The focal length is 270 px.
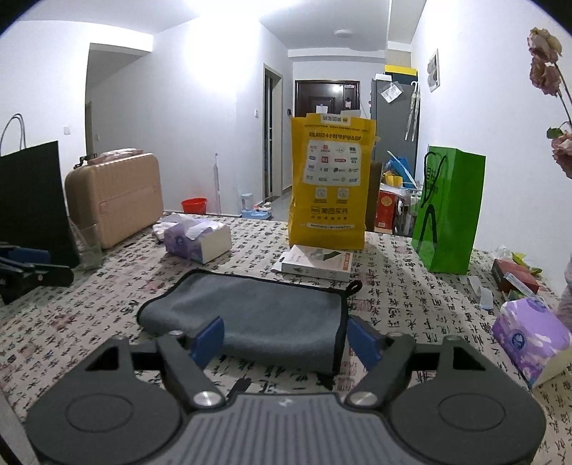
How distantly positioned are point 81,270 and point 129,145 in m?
3.459

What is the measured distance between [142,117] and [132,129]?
25.0 cm

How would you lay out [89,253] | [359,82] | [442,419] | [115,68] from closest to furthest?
[442,419] → [89,253] → [115,68] → [359,82]

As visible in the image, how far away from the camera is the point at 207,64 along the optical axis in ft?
7.774

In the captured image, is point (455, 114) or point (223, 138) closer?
point (455, 114)

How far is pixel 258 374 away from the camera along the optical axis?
28.9 centimetres

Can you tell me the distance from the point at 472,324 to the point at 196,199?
10.198ft

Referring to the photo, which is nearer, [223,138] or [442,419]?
[442,419]

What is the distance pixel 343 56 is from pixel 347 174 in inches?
176.14

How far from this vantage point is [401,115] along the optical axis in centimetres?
245.4

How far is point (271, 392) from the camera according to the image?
267 mm

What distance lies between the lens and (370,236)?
0.696 m

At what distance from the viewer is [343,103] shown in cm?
396.9

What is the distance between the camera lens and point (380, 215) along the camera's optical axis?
1.902 meters

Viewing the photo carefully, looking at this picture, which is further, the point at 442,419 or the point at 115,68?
the point at 115,68

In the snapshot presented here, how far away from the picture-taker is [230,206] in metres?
3.024

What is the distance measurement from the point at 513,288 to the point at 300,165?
528 mm

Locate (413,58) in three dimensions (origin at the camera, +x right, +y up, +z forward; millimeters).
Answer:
(1570, 2500, 2346)

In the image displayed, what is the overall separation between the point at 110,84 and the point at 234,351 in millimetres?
4480

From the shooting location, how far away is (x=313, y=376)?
28.7 centimetres

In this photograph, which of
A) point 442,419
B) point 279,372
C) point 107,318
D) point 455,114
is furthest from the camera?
point 455,114

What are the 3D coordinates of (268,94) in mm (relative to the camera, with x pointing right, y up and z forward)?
(-282, 2419, 3388)

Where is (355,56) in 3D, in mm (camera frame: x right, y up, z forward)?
(1139, 3372, 3392)
